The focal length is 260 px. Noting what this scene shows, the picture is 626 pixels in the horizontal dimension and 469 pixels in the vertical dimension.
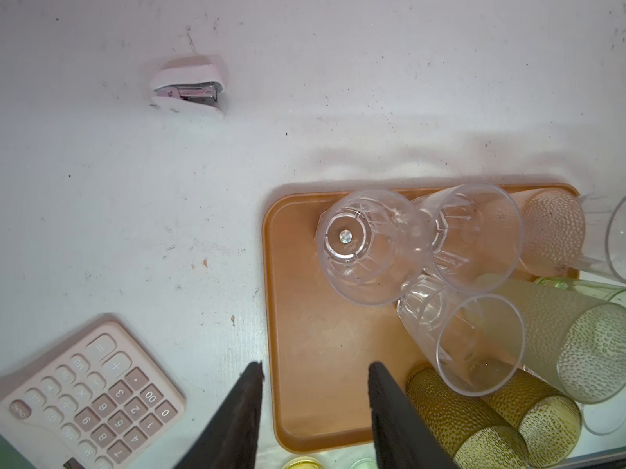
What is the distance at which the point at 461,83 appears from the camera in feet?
0.939

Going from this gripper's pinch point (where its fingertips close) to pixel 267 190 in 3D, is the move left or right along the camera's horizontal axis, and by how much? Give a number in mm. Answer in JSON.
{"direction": "left", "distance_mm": 46}

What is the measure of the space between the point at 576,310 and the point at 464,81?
0.231 m

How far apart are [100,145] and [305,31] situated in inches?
8.68

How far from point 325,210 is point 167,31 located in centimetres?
21.4

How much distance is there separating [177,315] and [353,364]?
19.7 cm

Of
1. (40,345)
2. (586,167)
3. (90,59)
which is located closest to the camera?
(90,59)

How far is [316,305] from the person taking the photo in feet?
0.942

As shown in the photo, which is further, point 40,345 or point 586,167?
point 586,167

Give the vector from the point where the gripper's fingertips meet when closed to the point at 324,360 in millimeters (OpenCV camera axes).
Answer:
(13, 82, 201)

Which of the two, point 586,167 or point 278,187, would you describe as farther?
point 586,167

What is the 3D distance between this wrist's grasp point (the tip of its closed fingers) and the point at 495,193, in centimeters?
19.9

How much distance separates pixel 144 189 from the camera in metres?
0.253

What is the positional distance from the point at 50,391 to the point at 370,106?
0.395 metres

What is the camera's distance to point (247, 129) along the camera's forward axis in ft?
0.853

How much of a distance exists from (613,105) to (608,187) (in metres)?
0.093

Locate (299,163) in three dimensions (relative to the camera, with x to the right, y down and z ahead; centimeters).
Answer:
(-1.4, -6.9, 27.0)

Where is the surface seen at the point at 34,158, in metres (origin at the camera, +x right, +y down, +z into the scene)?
(-0.251, -0.064, 0.237)

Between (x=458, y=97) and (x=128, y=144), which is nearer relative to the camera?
(x=128, y=144)

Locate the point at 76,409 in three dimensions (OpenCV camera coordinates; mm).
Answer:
(-219, 152, 248)

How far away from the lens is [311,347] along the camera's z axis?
0.958 ft

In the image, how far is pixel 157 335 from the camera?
0.270 m

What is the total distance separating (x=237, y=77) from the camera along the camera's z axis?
0.253 meters

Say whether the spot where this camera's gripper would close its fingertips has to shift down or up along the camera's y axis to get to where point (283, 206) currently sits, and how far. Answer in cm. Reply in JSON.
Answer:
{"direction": "up", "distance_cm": 7.6}

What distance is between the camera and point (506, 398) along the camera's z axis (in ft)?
0.868

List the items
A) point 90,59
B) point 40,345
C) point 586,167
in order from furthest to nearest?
point 586,167 → point 40,345 → point 90,59

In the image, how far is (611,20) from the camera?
0.304 metres
